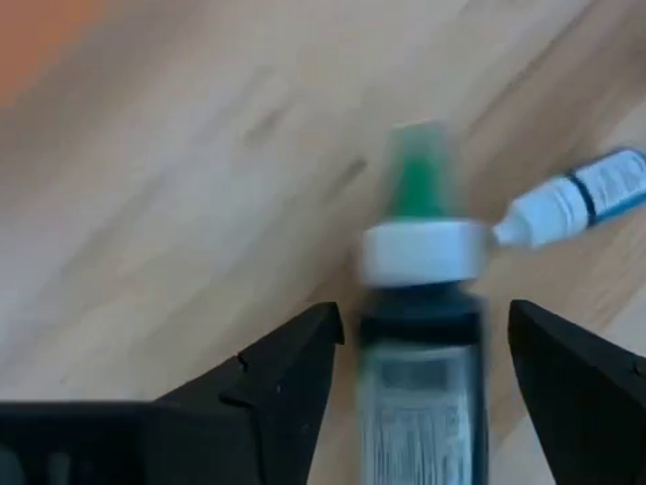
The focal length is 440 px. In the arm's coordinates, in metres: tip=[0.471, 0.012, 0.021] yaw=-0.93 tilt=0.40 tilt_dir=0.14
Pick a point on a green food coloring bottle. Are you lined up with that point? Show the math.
Green food coloring bottle: at (420, 270)
Going straight down, the gripper lands at: (425, 322)
Gap right in the picture ≈ -0.003 m
Gap up in the picture ≈ 0.014 m
Picture right, in the arm's axes = (cos(yaw), sin(yaw)) = (cos(-0.93), sin(-0.93)) = (0.598, -0.802)
Picture up, in the arm's axes = (-sin(yaw), cos(yaw)) = (0.802, 0.598)
Move = gap right * picture right + gap up * picture up = -0.003 * (0.598, -0.802) + 0.014 * (0.802, 0.598) = (0.009, 0.011) m
New position = tip + move = (0.471, 0.012) + (0.009, 0.011) = (0.480, 0.023) m
Length of the move = sqrt(0.009^2 + 0.011^2) = 0.014 m
Lined up (within 0.02 m)? 0.014 < 0.02, so yes
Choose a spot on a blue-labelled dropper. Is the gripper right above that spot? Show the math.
Blue-labelled dropper: at (584, 196)
Going straight down, the gripper lands at: (425, 322)
Gap right in the picture ≈ 0.047 m
Gap up in the picture ≈ 0.033 m
Picture right, in the arm's axes = (cos(yaw), sin(yaw)) = (cos(-0.93), sin(-0.93)) = (0.598, -0.802)
Picture up, in the arm's axes = (-sin(yaw), cos(yaw)) = (0.802, 0.598)
Move = gap right * picture right + gap up * picture up = 0.047 * (0.598, -0.802) + 0.033 * (0.802, 0.598) = (0.055, -0.018) m
New position = tip + move = (0.471, 0.012) + (0.055, -0.018) = (0.526, -0.006) m
Length of the move = sqrt(0.055^2 + (-0.018)^2) = 0.058 m
Lined up (within 0.02 m)? 0.058 >= 0.02, so no
